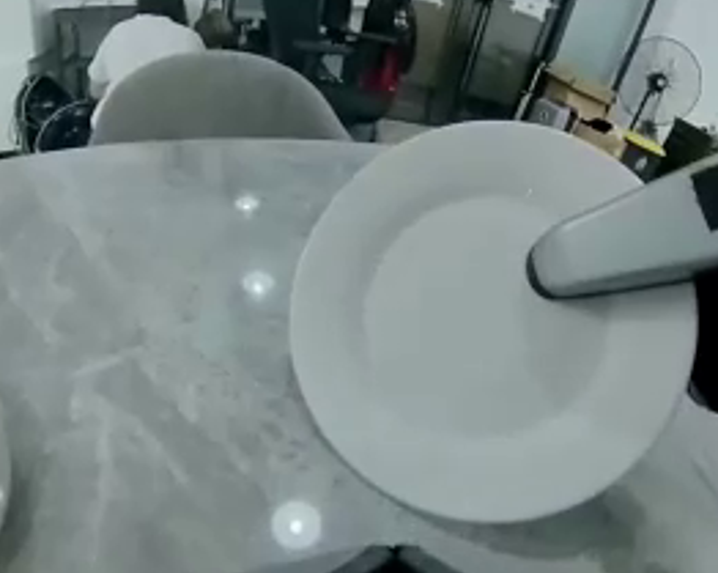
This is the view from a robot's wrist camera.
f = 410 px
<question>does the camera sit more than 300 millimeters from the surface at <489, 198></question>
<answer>no</answer>
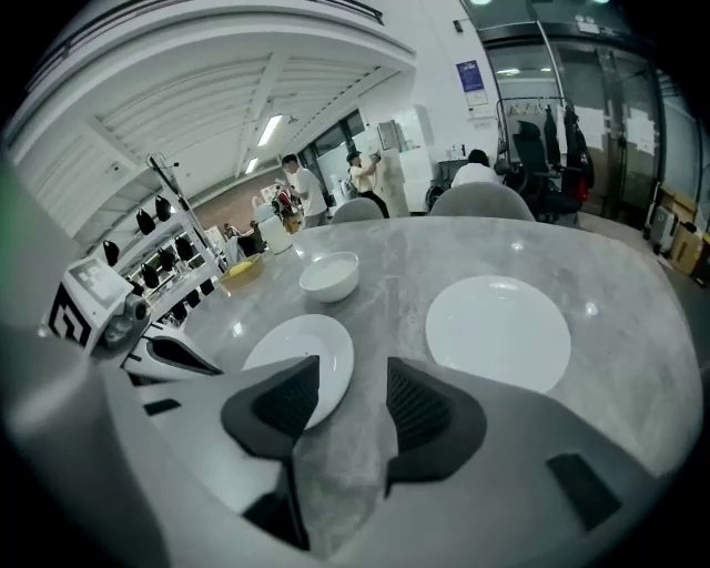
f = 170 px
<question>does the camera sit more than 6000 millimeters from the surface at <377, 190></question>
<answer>no</answer>
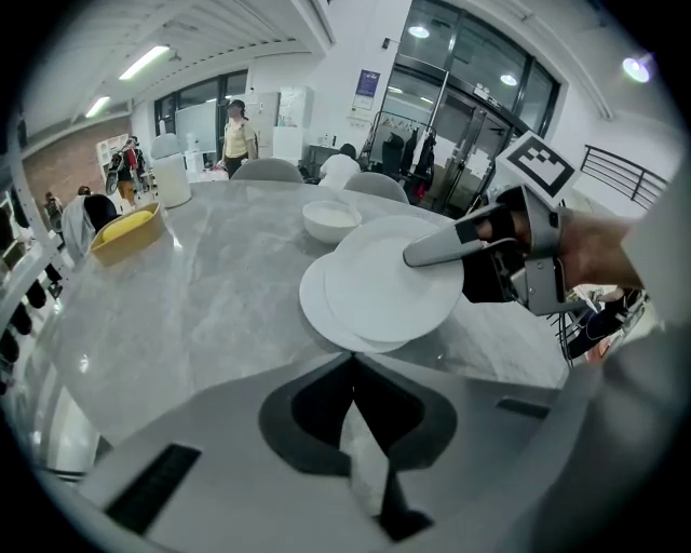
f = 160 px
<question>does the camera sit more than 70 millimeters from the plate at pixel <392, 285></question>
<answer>yes</answer>
